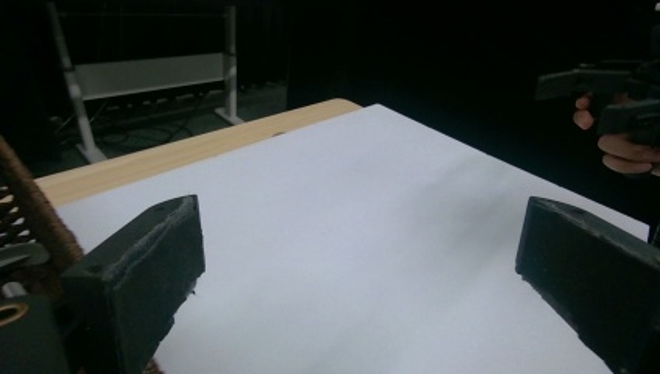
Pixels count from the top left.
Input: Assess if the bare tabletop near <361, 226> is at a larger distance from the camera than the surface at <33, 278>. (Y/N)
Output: Y
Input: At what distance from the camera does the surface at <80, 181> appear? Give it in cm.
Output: 42.1 centimeters, roughly.
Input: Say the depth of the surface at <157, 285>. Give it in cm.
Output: It's roughly 6.9 centimeters from the lens.
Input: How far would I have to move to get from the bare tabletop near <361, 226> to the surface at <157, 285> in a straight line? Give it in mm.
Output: About 345 millimeters, straight-line.
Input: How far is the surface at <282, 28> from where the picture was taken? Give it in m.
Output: About 2.496 meters.
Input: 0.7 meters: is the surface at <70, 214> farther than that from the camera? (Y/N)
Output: N
